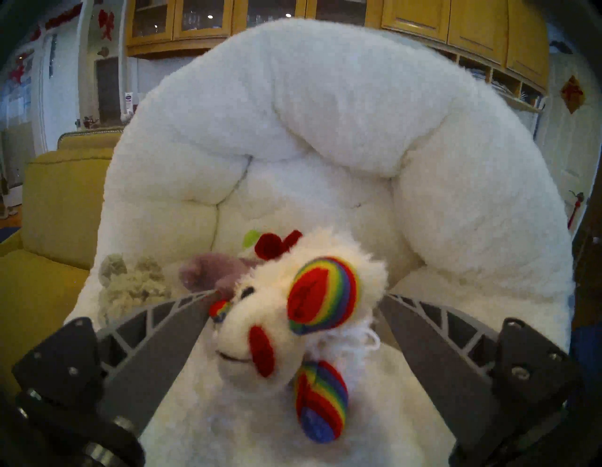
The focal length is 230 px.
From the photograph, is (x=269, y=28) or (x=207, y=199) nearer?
(x=269, y=28)

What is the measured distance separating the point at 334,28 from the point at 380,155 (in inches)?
4.01

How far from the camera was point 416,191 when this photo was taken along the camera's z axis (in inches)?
6.85

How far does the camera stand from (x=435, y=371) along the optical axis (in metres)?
0.07

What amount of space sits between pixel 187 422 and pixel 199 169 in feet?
0.91

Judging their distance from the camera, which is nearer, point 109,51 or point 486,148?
point 486,148

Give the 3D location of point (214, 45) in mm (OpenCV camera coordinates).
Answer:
(-531, -1195, 1289)

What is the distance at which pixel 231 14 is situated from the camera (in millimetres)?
1175

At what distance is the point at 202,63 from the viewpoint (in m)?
0.20

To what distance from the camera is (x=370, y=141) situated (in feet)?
0.57

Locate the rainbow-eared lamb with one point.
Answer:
[292,326]

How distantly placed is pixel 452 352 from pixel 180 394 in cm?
12.8

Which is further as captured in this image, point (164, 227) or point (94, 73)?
point (94, 73)

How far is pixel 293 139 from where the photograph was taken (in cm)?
25.6

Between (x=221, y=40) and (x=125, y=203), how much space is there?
1.56m

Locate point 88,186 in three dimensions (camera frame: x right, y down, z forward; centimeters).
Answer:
(-49.3, -10.7, 46.5)

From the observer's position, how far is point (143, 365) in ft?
0.20

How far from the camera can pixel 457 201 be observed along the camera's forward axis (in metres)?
0.14
